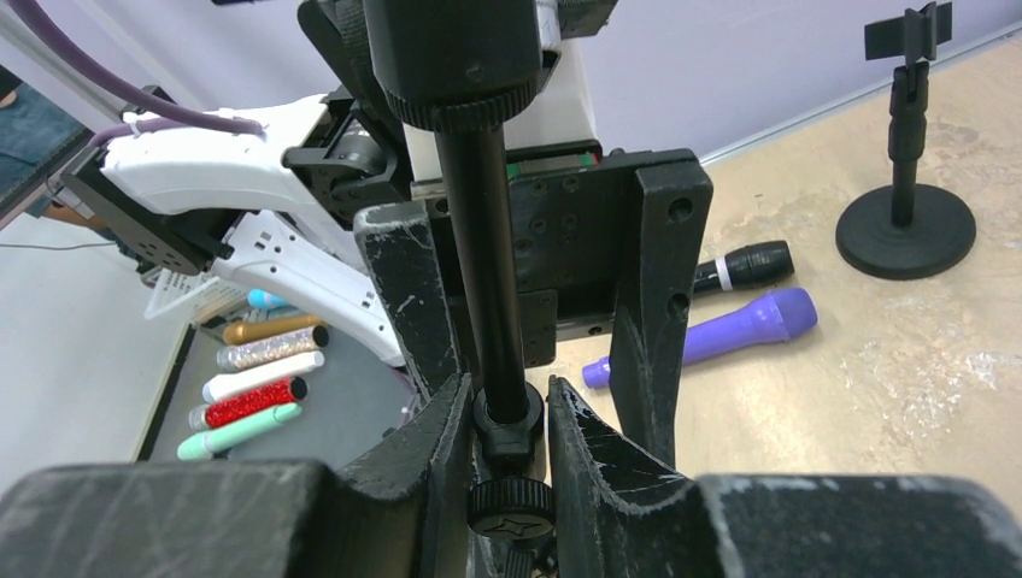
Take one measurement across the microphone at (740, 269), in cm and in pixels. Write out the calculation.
Real span ≈ 4.1 cm
Edges: (735, 250), (745, 288)
Span in the image = √((745 - 735)² + (288 - 250)²) = 39 px
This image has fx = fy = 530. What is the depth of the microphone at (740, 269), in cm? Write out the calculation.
Depth = focal length · real span / span in the image = 530 · 4.1 / 39 = 55.7 cm
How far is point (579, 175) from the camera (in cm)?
15.5
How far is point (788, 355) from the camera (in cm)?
49.7
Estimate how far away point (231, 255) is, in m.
0.435
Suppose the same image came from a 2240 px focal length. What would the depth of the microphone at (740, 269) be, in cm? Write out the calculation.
Depth = focal length · real span / span in the image = 2240 · 4.1 / 39 = 235.5 cm
